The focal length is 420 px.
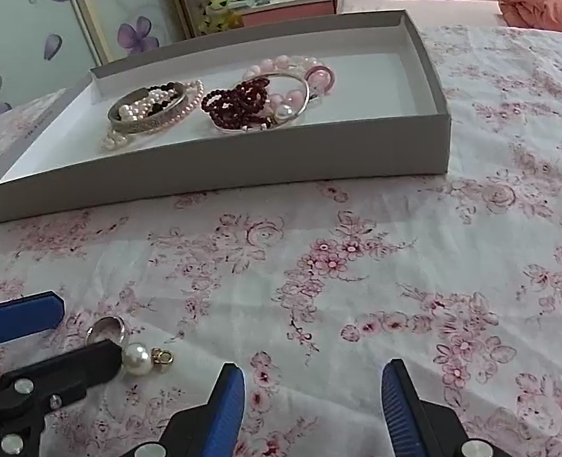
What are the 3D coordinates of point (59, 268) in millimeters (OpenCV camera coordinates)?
(-126, 20, 212)

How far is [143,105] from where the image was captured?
32.3 cm

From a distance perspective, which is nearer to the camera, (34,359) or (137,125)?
(34,359)

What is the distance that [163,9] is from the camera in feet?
6.250

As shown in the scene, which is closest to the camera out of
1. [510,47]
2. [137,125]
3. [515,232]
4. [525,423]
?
[525,423]

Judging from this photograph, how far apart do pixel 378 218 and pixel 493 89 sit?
0.157m

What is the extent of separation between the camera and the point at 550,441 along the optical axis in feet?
0.316

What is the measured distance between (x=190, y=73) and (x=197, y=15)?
194.6 centimetres

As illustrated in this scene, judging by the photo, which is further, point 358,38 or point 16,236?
point 358,38

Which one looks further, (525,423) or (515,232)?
(515,232)

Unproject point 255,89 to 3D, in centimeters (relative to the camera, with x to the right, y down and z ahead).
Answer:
(-1.8, -9.3, 26.9)

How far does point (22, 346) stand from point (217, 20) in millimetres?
2074

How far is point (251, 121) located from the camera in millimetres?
264

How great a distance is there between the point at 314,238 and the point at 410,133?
0.214 ft

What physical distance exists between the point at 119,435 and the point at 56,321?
7.4 centimetres

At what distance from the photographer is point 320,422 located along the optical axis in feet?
0.403

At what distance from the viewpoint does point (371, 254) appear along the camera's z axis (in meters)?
0.170

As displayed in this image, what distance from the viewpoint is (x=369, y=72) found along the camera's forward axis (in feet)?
0.973

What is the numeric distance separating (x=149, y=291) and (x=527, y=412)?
0.160 meters

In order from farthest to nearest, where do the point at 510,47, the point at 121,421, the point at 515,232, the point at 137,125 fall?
the point at 510,47 → the point at 137,125 → the point at 515,232 → the point at 121,421

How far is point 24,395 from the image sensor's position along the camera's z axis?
10.5 cm

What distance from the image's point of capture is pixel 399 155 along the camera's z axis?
0.191 m

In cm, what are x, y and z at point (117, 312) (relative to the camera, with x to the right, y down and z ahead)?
(-7.5, 3.7, 17.8)
